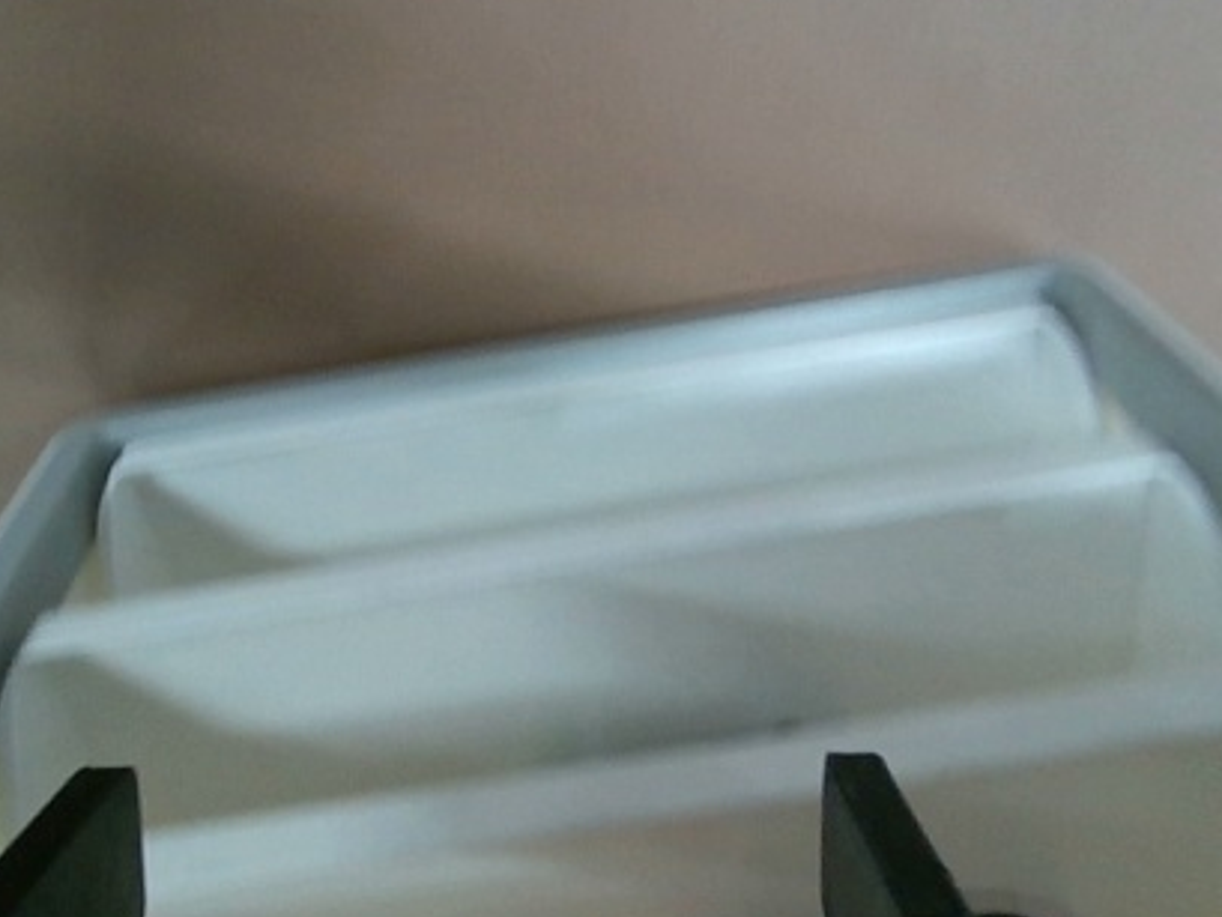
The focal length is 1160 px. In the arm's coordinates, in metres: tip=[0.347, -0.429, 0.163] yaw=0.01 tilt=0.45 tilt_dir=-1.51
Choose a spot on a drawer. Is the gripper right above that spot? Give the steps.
Drawer: at (1151, 772)
Where the gripper would land: (506, 258)
Gap right in the image ≈ 0.104 m
Gap up in the image ≈ -0.015 m
Image right, in the arm's axes = (cos(yaw), sin(yaw)) = (cos(0.01), sin(0.01)) = (1.000, 0.010)
Image up, in the arm's axes = (-sin(yaw), cos(yaw)) = (-0.010, 1.000)
Move = gap right * image right + gap up * image up = 0.104 * (1.000, 0.010) + (-0.015) * (-0.010, 1.000) = (0.104, -0.014) m
Goal = tip + move = (0.347, -0.429) + (0.104, -0.014) = (0.451, -0.443) m
Length of the move = sqrt(0.104^2 + (-0.014)^2) = 0.105 m
Lined up (within 0.02 m)? 0.105 >= 0.02, so no
